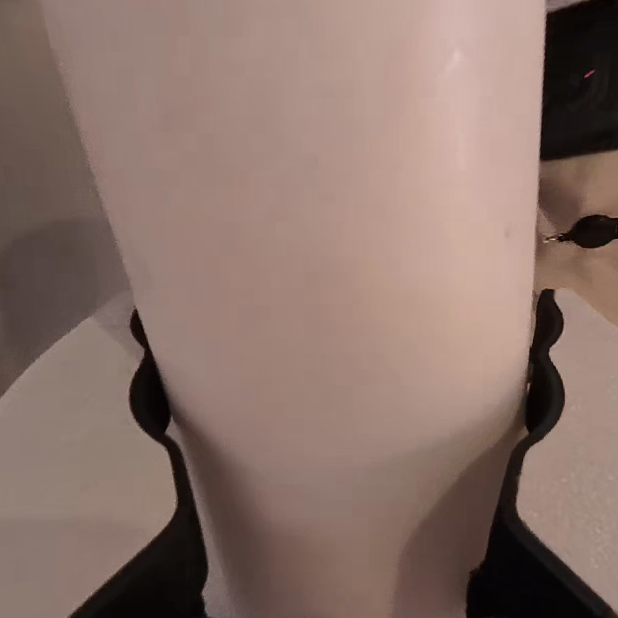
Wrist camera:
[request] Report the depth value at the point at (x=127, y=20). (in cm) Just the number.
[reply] 6.2
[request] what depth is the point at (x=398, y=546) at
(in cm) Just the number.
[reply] 9.4
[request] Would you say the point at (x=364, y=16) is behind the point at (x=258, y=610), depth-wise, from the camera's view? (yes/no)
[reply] no
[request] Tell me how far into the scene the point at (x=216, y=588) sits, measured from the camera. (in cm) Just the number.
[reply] 12.9
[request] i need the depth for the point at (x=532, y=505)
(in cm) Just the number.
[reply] 7.0
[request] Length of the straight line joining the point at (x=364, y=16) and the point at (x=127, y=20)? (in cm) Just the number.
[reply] 2.5
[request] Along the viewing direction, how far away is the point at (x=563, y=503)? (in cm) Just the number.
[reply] 7.0
